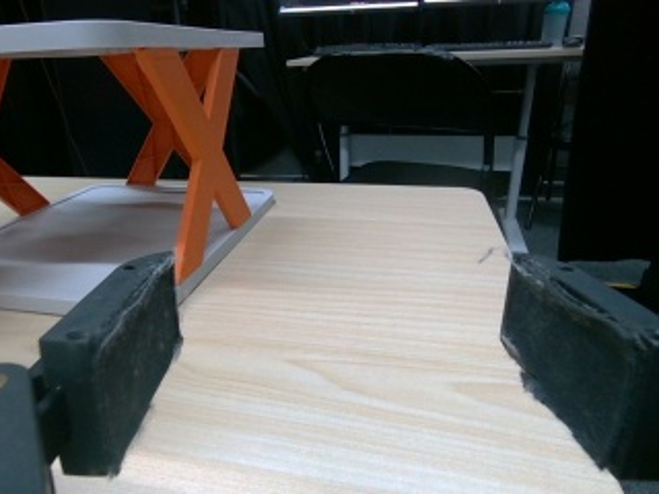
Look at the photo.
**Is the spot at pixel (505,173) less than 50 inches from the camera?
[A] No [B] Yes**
A

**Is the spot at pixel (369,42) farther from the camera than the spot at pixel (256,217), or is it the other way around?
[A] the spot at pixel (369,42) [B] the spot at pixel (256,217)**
A

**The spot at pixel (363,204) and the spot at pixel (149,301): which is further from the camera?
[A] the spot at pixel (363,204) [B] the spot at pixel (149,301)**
A

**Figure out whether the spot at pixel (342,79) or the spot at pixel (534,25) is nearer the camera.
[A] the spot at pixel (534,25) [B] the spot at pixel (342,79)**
B

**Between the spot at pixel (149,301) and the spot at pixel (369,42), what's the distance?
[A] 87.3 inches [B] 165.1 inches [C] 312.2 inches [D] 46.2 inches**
A

